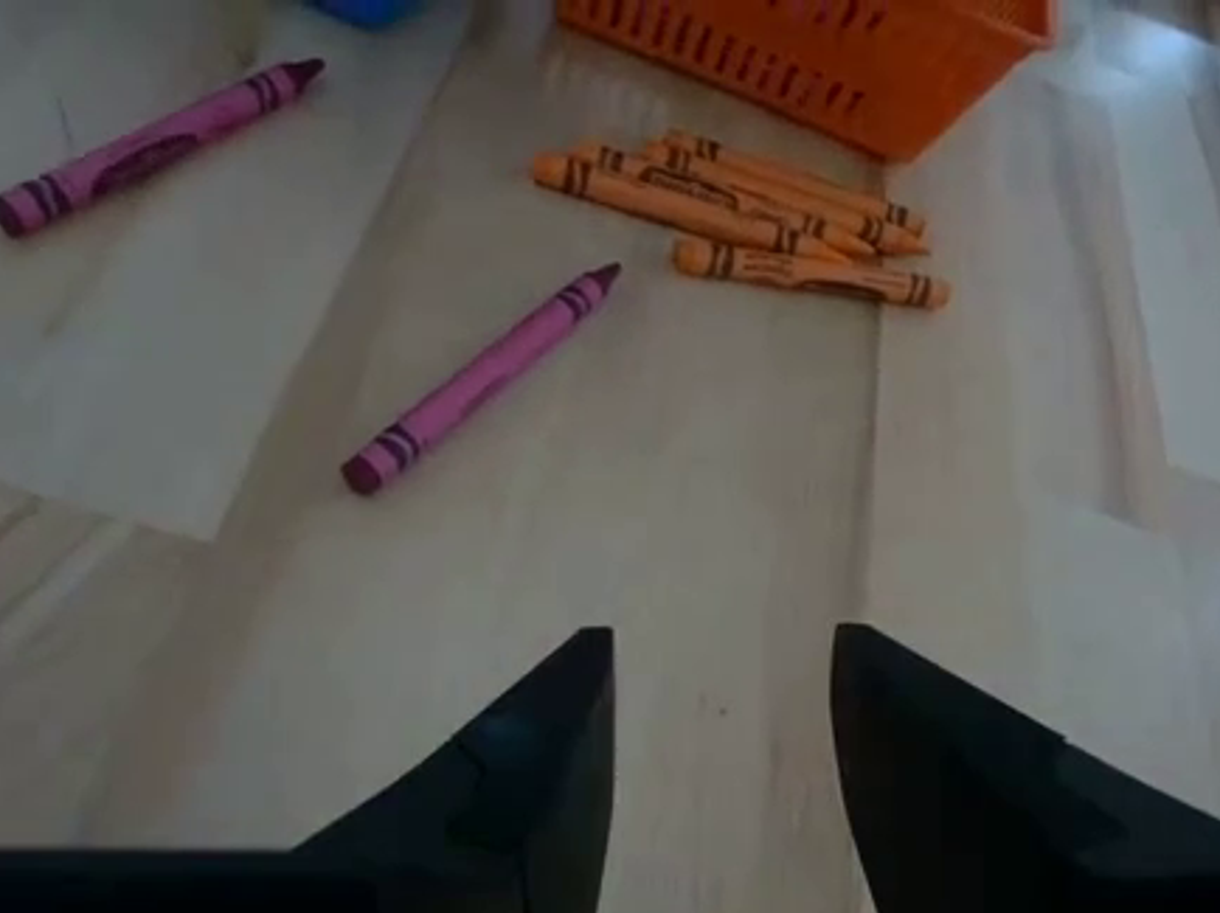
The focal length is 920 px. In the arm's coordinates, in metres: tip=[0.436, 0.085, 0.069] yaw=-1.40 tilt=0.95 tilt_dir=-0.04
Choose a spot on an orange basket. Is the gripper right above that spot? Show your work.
Orange basket: at (870, 68)
Going straight down, the gripper lands at: (574, 818)
Error right in the image ~ 0.073 m
Error up in the image ~ 0.212 m
Image right, in the arm's axes = (cos(yaw), sin(yaw)) = (cos(-1.40), sin(-1.40)) = (0.170, -0.985)
Image up, in the arm's axes = (-sin(yaw), cos(yaw)) = (0.985, 0.170)
Move = error right * image right + error up * image up = 0.073 * (0.170, -0.985) + 0.212 * (0.985, 0.170) = (0.221, -0.036) m
Goal = tip + move = (0.436, 0.085) + (0.221, -0.036) = (0.657, 0.049) m
Distance to move = sqrt(0.221**2 + (-0.036)**2) = 0.224 m
Lined up (within 0.02 m)? 0.224 >= 0.02, so no
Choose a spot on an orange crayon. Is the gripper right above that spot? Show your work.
Orange crayon: at (619, 164)
Going straight down, the gripper lands at: (574, 818)
Error right in the image ~ 0.004 m
Error up in the image ~ 0.174 m
Image right, in the arm's axes = (cos(yaw), sin(yaw)) = (cos(-1.40), sin(-1.40)) = (0.170, -0.985)
Image up, in the arm's axes = (-sin(yaw), cos(yaw)) = (0.985, 0.170)
Move = error right * image right + error up * image up = 0.004 * (0.170, -0.985) + 0.174 * (0.985, 0.170) = (0.172, 0.026) m
Goal = tip + move = (0.436, 0.085) + (0.172, 0.026) = (0.608, 0.111) m
Distance to move = sqrt(0.172**2 + 0.026**2) = 0.174 m
Lined up (within 0.02 m)? 0.174 >= 0.02, so no
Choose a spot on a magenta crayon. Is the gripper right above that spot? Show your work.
Magenta crayon: at (108, 169)
Going straight down, the gripper lands at: (574, 818)
Error right in the image ~ -0.116 m
Error up in the image ~ 0.133 m
Image right, in the arm's axes = (cos(yaw), sin(yaw)) = (cos(-1.40), sin(-1.40)) = (0.170, -0.985)
Image up, in the arm's axes = (-sin(yaw), cos(yaw)) = (0.985, 0.170)
Move = error right * image right + error up * image up = -0.116 * (0.170, -0.985) + 0.133 * (0.985, 0.170) = (0.111, 0.137) m
Goal = tip + move = (0.436, 0.085) + (0.111, 0.137) = (0.547, 0.222) m
Distance to move = sqrt(0.111**2 + 0.137**2) = 0.176 m
Lined up (within 0.02 m)? 0.176 >= 0.02, so no
